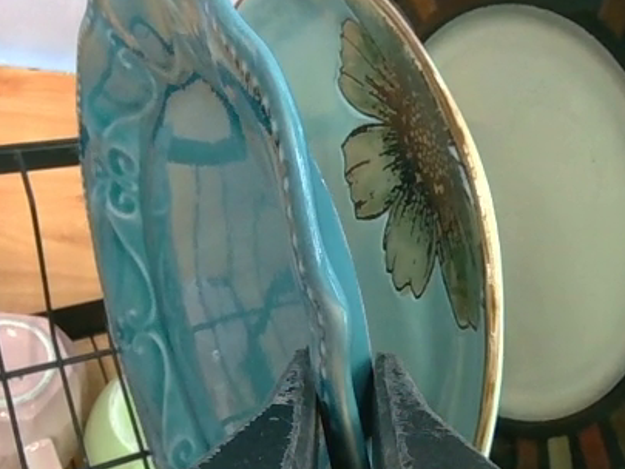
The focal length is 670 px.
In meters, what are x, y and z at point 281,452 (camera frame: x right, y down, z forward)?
(-0.004, 0.029, 0.088)

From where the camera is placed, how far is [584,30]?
0.206 meters

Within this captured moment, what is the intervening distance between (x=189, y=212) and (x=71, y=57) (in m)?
0.474

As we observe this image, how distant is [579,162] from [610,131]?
0.016 meters

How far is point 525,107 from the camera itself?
23.6 cm

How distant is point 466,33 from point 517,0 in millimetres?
29

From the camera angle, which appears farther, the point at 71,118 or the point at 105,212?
the point at 71,118

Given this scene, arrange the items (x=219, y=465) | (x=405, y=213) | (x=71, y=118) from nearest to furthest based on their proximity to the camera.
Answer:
(x=219, y=465), (x=405, y=213), (x=71, y=118)

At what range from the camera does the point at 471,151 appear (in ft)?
0.496

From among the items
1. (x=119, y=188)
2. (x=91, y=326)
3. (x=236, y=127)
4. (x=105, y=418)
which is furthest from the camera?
(x=91, y=326)

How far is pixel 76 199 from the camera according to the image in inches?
21.83

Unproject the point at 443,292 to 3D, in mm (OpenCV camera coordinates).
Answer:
(36, 16, 182)

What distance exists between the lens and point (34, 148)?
0.289 metres

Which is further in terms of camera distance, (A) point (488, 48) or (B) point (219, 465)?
(A) point (488, 48)

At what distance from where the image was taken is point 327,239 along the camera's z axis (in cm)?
12.0

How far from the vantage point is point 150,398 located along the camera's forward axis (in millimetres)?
260

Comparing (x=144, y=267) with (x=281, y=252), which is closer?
(x=281, y=252)

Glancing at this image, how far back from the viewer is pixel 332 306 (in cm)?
11.6

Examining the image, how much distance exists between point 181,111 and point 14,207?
0.402m

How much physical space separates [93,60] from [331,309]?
0.128 metres

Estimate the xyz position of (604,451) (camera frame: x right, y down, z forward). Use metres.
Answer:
(0.096, 0.071, 0.209)

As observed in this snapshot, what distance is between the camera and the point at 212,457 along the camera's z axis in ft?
0.288

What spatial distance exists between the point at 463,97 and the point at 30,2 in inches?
17.31
